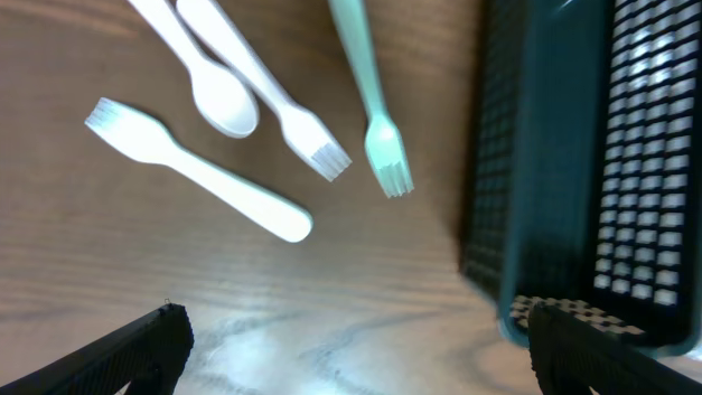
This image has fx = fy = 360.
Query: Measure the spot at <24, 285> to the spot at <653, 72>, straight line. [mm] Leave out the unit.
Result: 438
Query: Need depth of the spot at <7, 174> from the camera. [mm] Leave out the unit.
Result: 225
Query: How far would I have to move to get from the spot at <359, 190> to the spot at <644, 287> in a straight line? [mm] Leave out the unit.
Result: 200
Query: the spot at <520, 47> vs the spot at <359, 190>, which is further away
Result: spot at <359, 190>
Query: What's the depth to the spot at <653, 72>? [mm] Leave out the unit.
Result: 248
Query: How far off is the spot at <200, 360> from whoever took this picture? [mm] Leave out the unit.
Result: 245
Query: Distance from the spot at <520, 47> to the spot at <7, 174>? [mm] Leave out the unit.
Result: 322
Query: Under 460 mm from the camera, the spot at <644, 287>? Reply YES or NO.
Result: YES
